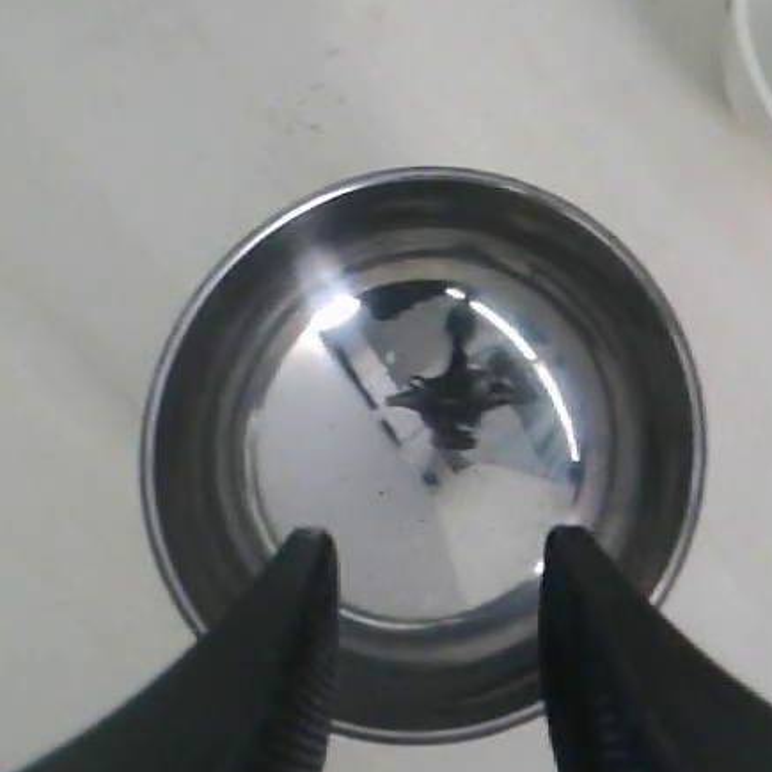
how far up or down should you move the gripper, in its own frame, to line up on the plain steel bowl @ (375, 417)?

down: 0.042 meters

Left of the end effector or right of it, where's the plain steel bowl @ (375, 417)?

left

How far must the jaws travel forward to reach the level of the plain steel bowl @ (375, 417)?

0.149 meters

